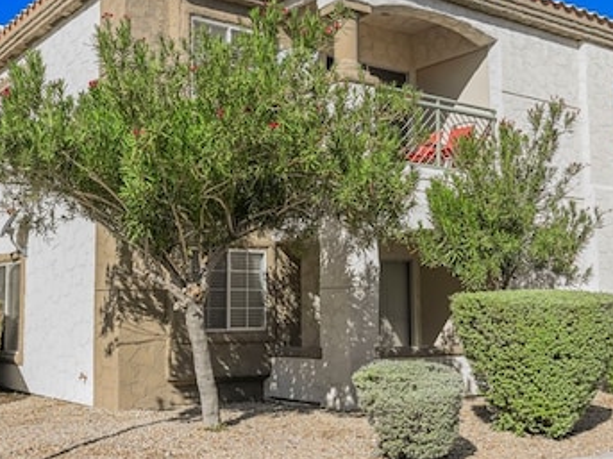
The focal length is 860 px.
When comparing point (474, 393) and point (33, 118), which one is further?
point (474, 393)

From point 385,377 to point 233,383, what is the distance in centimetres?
543

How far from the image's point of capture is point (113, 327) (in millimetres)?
12266

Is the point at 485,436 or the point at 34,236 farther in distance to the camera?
the point at 34,236

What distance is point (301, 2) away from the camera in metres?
13.0

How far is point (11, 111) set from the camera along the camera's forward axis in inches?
364

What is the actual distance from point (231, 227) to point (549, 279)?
23.5 ft

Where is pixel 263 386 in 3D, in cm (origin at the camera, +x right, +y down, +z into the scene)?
(-68, 248, 1365)

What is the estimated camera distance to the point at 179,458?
29.1 feet

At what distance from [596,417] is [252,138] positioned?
6.47 meters

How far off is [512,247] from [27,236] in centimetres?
810

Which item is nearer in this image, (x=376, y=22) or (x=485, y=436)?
(x=485, y=436)

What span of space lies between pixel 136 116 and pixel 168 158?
69 cm

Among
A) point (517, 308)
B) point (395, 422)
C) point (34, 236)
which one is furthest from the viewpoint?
point (34, 236)

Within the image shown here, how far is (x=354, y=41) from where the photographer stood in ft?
41.2

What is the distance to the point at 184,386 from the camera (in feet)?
41.6

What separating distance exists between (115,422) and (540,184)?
7.18 meters

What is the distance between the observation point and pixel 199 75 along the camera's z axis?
8795 millimetres

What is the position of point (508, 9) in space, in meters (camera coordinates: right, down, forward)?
(3.49, -3.80, 14.93)

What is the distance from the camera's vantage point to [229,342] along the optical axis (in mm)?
13352

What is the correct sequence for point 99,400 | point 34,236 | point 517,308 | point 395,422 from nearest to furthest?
1. point 395,422
2. point 517,308
3. point 99,400
4. point 34,236

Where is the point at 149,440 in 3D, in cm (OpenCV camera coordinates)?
(-179, 240, 980)

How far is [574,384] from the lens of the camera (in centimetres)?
1005
